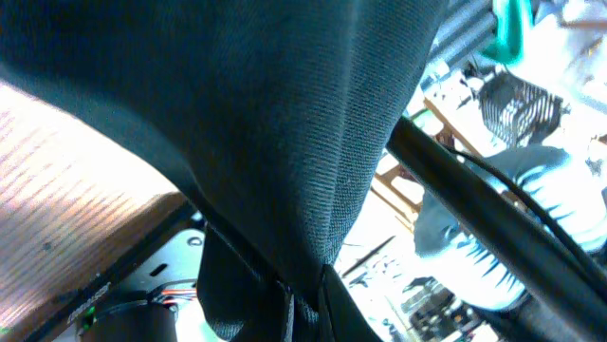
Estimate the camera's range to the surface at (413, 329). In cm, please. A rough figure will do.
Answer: 285 cm
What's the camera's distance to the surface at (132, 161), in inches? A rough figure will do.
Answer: 8 in
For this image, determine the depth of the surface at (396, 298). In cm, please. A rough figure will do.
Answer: 276 cm
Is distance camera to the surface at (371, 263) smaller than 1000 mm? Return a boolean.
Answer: false
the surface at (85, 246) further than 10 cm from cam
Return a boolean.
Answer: true
